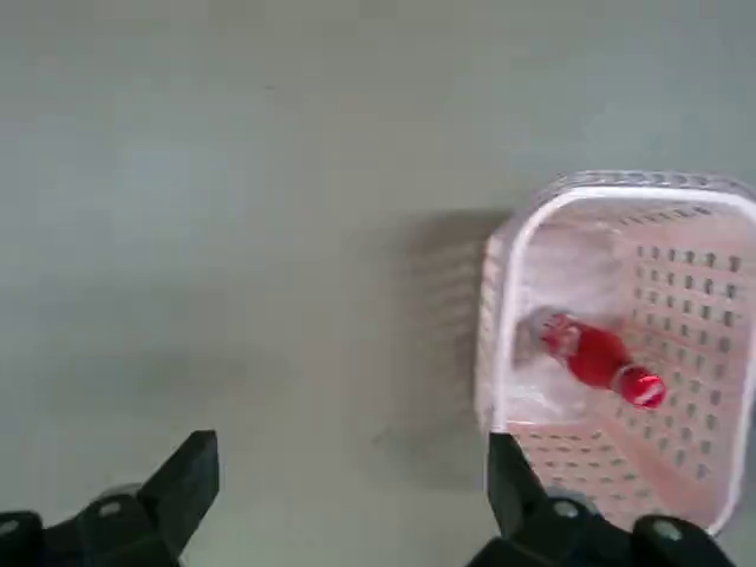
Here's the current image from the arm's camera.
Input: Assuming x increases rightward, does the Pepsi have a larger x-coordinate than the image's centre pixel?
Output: yes
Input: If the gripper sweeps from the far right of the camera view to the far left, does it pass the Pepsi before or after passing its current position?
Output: before
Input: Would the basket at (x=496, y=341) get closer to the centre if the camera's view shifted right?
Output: yes
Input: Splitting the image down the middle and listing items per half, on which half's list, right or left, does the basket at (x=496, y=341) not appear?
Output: left
